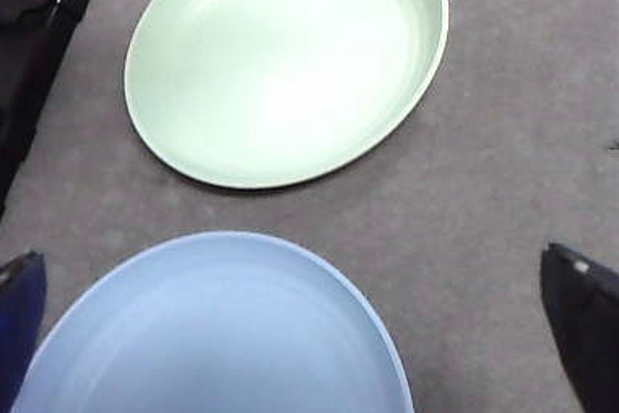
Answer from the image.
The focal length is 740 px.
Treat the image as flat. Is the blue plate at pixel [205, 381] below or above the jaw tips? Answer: below
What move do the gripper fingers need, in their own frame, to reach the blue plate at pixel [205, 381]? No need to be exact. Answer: 0.04 m to the left, 0.17 m down, 0.18 m forward
